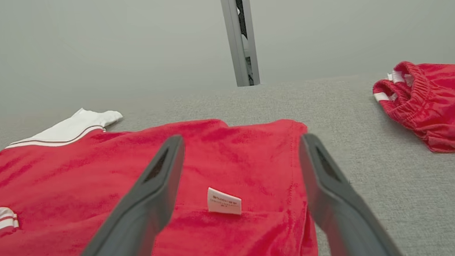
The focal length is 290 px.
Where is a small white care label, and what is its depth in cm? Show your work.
Position in the image: (223, 203)
Edge pixels: (207, 199), (241, 203)
Size in pixels = sqrt((241 - 207)**2 + (203 - 199)**2) = 34 px
True size ~ 2.6 cm
Distance from the camera = focal length * true size / size in pixels = 290 * 2.6 / 34 = 22.2 cm
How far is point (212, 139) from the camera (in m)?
0.32
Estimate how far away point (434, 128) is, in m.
0.27
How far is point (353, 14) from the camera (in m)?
0.66
